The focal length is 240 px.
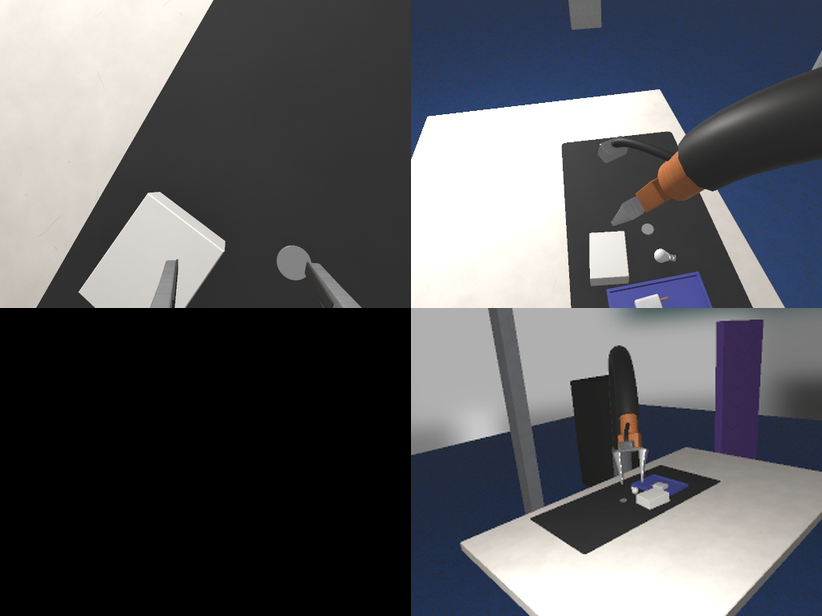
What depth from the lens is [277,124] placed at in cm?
19.4

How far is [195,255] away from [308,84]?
0.156 meters

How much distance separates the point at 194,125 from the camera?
0.657 ft

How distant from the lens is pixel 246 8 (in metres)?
0.210

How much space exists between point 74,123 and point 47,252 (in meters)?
0.115

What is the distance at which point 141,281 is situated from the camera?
0.157 meters

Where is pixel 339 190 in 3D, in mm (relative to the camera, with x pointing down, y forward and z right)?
(27, 183, 99)

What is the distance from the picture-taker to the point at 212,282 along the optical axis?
0.182 meters

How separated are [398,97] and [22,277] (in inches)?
13.30

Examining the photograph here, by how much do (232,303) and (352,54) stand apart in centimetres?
21.4

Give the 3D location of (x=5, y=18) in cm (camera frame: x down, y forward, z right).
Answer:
(-14.0, 23.5, -20.5)

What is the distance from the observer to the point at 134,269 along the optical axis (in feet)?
0.521

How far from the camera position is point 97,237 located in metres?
0.195

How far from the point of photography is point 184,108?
20.3cm

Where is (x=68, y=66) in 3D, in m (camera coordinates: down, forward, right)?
(-0.083, 0.221, -0.131)

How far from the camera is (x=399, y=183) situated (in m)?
0.180

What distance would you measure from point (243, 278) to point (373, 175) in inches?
4.83
